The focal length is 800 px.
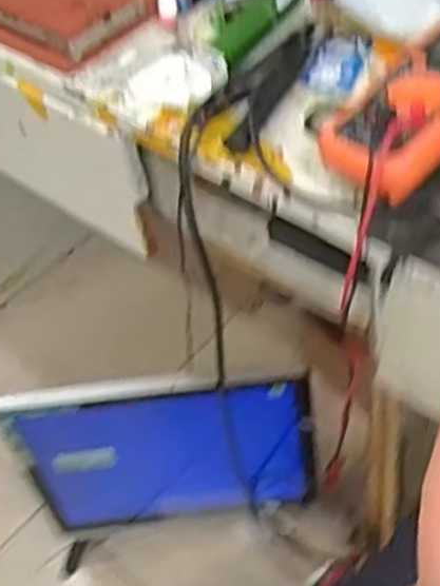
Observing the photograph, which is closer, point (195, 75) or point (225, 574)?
point (195, 75)

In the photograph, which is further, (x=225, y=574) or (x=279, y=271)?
(x=225, y=574)

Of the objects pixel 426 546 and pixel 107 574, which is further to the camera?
pixel 107 574

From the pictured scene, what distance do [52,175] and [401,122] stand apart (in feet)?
3.855

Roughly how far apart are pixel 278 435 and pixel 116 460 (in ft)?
0.729

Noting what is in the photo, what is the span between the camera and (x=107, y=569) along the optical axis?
4.144 ft

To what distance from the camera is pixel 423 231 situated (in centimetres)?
55.6

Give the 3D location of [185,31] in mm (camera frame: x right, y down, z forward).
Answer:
(-34, -257, 779)

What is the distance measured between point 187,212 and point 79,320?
1.045 metres

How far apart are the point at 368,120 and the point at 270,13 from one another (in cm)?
20.6

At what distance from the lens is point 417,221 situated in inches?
22.08

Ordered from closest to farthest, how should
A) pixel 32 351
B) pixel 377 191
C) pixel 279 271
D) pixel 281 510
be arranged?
pixel 377 191
pixel 279 271
pixel 281 510
pixel 32 351

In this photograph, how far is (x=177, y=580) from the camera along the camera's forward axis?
4.112ft

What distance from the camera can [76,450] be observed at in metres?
1.074

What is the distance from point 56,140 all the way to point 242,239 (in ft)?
2.922

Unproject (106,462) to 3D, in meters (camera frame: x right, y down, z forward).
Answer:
(-0.154, 0.229, 1.112)

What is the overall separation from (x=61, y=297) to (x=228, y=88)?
106.7 cm

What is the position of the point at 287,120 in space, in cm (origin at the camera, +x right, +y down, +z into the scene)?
(5.7, -14.5, 66.7)

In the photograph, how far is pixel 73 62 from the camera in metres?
0.760

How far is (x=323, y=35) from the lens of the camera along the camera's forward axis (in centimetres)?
72.7

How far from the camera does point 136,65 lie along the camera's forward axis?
0.760m

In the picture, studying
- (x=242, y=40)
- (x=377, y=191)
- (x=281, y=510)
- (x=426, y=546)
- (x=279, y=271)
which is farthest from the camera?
(x=281, y=510)

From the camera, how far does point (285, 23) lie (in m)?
0.744
